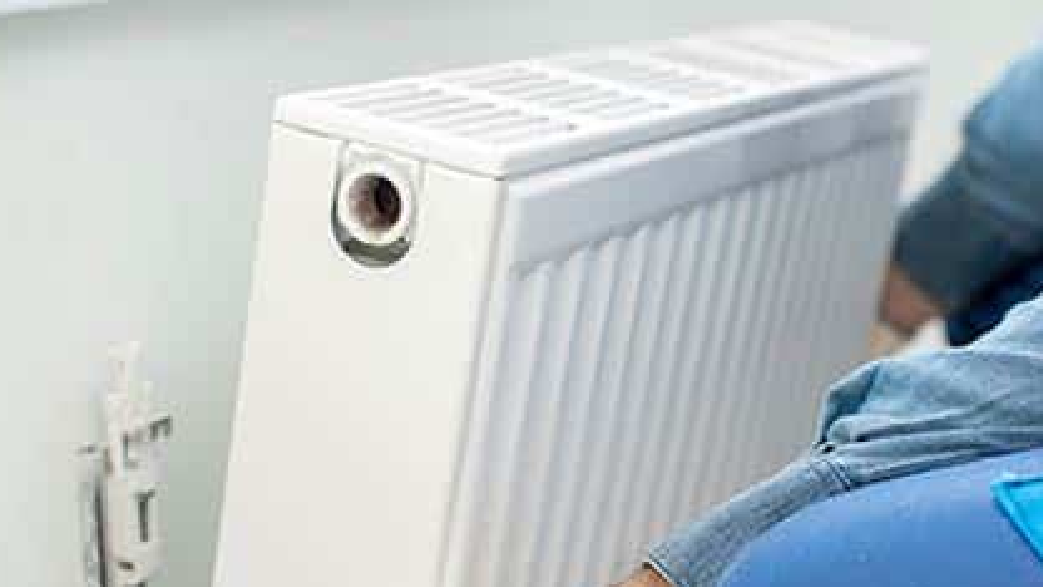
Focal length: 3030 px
* **measured distance the radiator top grille at (x=597, y=96) to the radiator side panel at (x=339, y=437):** 0.20 m
* **estimated depth of the radiator top grille:** 1.38 m
